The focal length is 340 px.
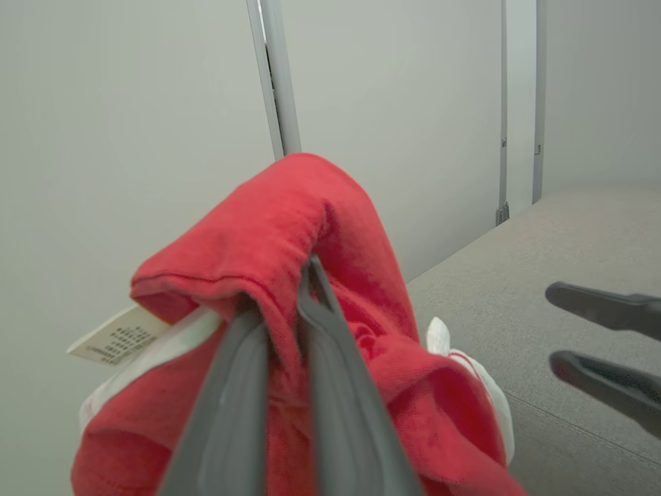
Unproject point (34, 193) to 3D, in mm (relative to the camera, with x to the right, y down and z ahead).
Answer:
(-417, -77, 426)

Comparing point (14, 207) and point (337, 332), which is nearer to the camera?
point (337, 332)

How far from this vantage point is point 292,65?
0.689 m

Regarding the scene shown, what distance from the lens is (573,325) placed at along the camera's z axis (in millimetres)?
486

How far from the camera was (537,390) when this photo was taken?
1.386ft

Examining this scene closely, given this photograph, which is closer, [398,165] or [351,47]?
[351,47]

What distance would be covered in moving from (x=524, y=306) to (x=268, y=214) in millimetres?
556

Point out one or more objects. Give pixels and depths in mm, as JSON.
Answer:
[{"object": "clothing", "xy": [281, 206], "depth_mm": 100}, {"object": "seat", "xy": [598, 241], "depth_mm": 716}]

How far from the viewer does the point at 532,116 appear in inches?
45.13

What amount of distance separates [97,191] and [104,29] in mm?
240

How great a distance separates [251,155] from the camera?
2.183 feet

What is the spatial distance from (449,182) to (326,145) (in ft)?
1.988

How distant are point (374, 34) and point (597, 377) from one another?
0.923 m

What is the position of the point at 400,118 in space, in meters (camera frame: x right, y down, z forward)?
(0.198, -0.371, 0.974)

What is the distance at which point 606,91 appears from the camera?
0.973 meters

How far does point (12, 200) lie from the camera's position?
40.9 centimetres

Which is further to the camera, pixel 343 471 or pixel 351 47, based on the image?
pixel 351 47

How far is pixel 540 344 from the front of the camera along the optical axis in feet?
1.540
